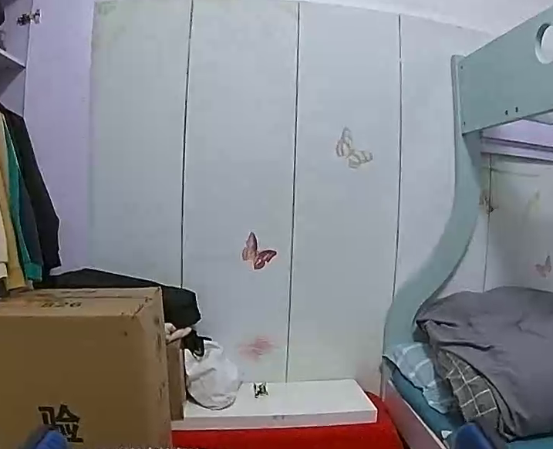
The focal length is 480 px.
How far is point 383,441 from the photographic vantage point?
1406mm

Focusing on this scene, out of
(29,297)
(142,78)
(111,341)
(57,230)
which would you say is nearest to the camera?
(111,341)

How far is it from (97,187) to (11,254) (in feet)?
1.725

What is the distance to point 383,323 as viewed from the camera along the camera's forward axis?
176.1cm

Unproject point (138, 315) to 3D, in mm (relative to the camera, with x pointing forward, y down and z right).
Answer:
(986, 192, -300)

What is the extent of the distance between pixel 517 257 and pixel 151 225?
1.453 meters

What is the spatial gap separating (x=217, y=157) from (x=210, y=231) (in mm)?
265

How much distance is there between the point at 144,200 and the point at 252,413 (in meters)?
0.837

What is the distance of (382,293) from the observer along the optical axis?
69.15 inches

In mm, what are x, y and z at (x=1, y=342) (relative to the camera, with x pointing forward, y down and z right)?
(943, 255, -640)

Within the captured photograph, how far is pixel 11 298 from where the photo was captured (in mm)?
1135

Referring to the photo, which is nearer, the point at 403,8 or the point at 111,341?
the point at 111,341

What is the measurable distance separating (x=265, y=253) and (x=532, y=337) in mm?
965

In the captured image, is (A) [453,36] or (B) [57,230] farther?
(A) [453,36]

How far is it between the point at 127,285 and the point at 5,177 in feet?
1.810

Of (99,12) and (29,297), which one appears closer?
(29,297)

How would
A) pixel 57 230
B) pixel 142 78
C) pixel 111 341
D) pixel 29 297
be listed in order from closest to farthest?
pixel 111 341 → pixel 29 297 → pixel 57 230 → pixel 142 78

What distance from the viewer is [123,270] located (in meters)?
1.666

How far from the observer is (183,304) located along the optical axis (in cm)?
153.4

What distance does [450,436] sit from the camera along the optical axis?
3.889ft

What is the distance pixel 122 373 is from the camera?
97.9 centimetres

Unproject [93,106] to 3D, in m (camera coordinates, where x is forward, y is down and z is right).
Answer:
(1.628, -0.454, -0.664)

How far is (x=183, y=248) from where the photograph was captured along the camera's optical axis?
1.689 metres
